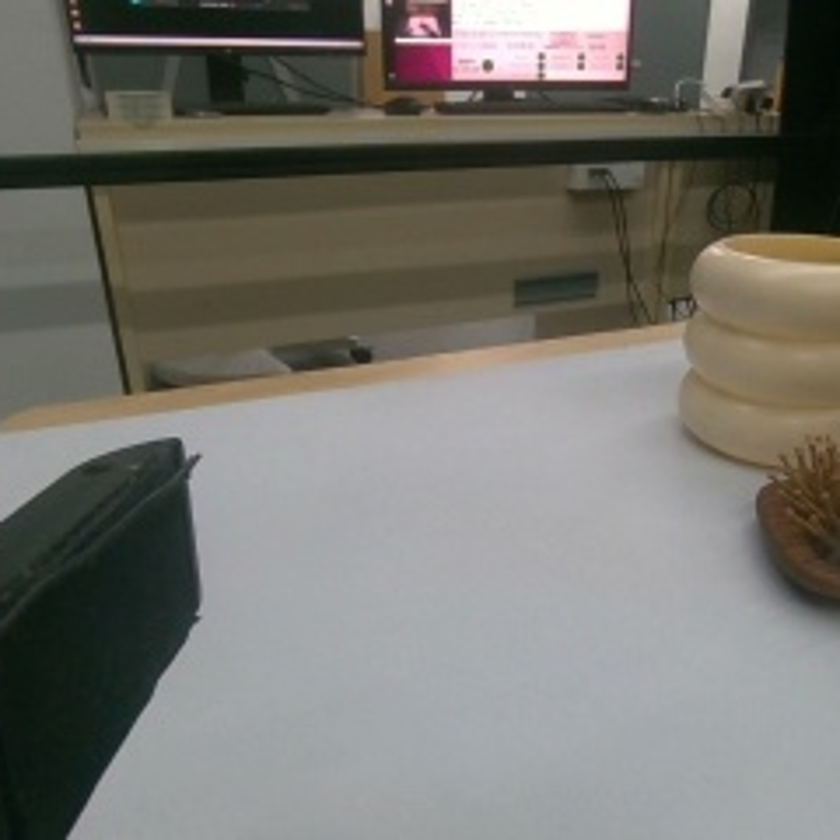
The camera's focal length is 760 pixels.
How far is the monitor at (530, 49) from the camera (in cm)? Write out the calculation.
True span ≈ 60.3 cm
Endpoints: (383, 49), (628, 49)
Span in pixels = 628 − 383 = 245 px
Depth = focal length × true span / span in pixels = 760 × 60.3 / 245 = 187.1 cm
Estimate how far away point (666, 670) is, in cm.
24.1
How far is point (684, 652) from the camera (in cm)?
24.9
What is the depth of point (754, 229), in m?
1.79
